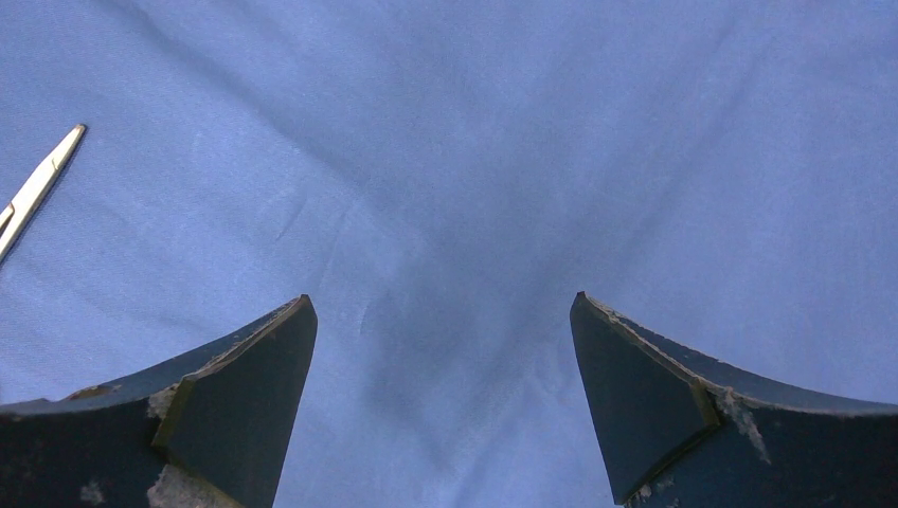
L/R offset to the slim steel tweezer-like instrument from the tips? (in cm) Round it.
Left: 17 cm.
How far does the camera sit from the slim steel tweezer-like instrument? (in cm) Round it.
~19 cm.
